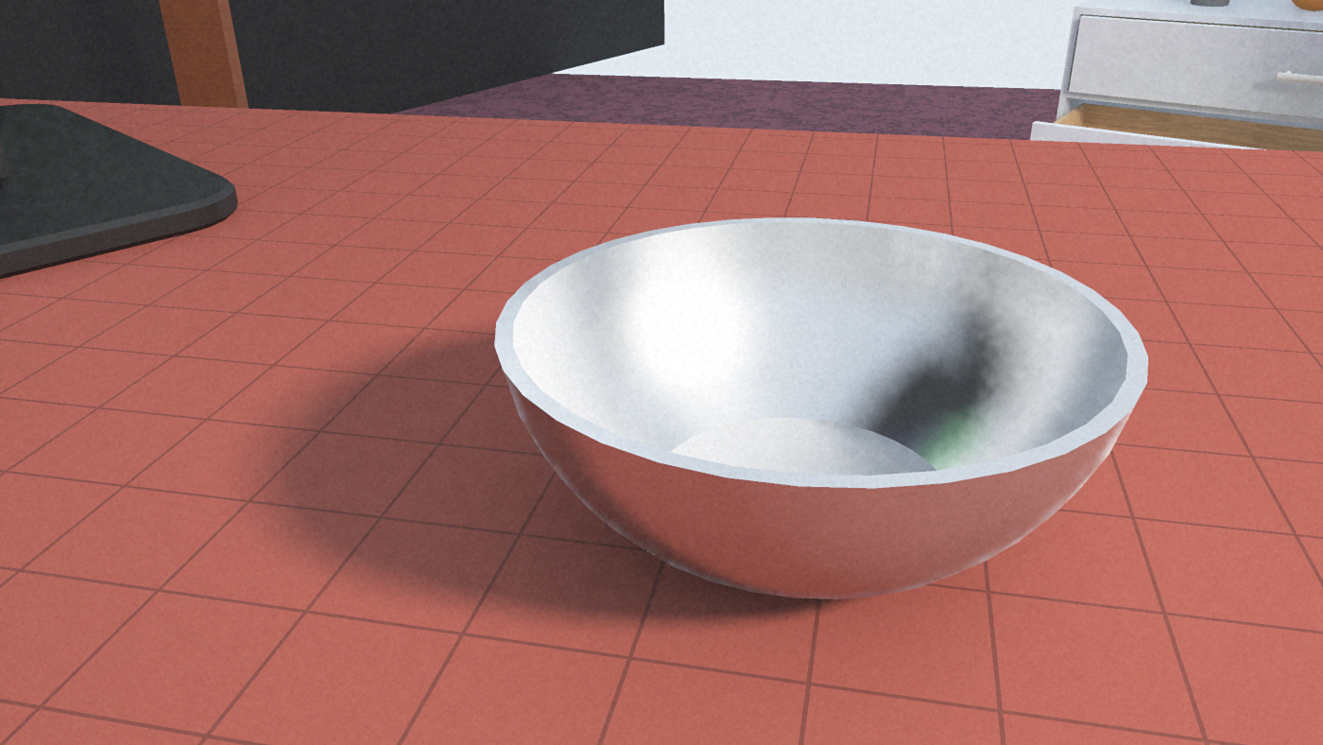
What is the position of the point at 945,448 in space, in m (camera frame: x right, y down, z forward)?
(0.056, 0.015, 0.204)

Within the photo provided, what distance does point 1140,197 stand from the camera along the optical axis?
0.371m

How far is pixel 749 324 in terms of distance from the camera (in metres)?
0.227

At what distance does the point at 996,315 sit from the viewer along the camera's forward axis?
20.7 centimetres

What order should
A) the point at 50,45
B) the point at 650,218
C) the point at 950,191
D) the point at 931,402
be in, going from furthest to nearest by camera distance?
the point at 50,45, the point at 950,191, the point at 650,218, the point at 931,402

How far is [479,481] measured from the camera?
20.8 centimetres

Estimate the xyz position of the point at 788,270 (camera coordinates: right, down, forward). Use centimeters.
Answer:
(2.8, -2.2, 22.7)

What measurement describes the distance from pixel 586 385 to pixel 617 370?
1.1cm

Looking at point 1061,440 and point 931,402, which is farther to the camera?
point 931,402

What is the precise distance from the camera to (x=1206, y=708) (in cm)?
15.1

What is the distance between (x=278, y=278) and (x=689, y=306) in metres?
0.148

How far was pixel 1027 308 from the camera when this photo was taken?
0.658 ft

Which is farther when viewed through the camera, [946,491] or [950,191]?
[950,191]

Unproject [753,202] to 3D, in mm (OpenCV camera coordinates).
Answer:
(33, -61, 370)

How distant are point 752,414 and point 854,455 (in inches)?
0.97

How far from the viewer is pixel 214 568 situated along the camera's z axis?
184 millimetres

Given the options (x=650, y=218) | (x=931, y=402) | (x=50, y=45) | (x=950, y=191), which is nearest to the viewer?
(x=931, y=402)

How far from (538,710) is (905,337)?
112 mm

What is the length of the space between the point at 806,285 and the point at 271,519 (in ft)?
0.393

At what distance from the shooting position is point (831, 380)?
22.3cm

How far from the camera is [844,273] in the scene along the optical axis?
0.225m

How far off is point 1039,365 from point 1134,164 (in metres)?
0.256
